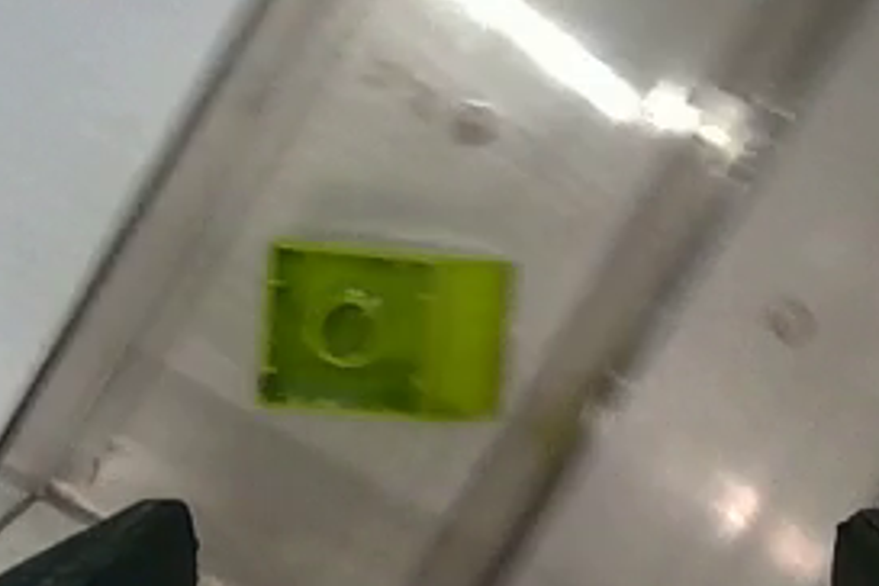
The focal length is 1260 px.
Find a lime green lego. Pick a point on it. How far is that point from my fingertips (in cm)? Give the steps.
Where the fingertips would meet: pixel (504, 533), depth ≈ 14.9 cm
Lime green lego: pixel (375, 330), depth ≈ 23.3 cm
Ahead = object depth - fingertip depth = 23.3 - 14.9 = 8.4 cm
Right of the fingertips ≈ -2.7 cm
Down from the fingertips ≈ -2.8 cm
Straight-line distance = sqrt(ahead^2 + right^2 + down^2) = sqrt(8.4^2 + (-2.7)^2 + (-2.8)^2) = 9.3 cm
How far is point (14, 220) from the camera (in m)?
0.246
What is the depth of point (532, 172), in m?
0.255
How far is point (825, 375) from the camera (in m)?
0.268
